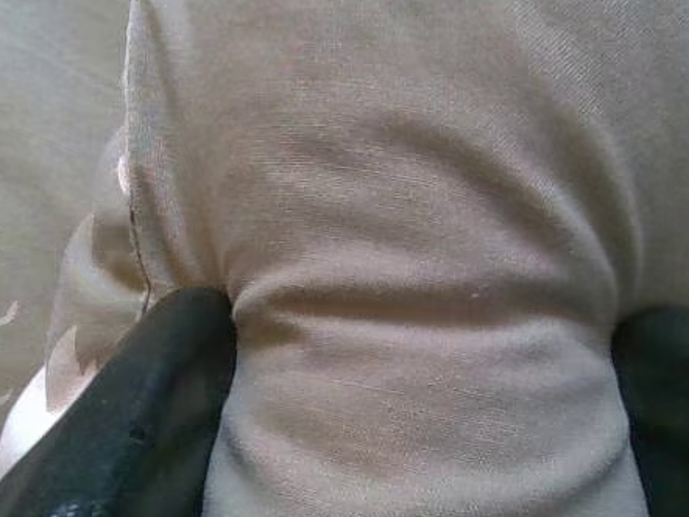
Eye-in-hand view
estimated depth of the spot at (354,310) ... 75 mm.
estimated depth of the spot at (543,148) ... 75 mm.
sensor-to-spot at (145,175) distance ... 104 mm.
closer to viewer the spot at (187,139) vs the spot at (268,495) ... The spot at (268,495).
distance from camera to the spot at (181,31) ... 93 mm.
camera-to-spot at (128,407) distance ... 69 mm.
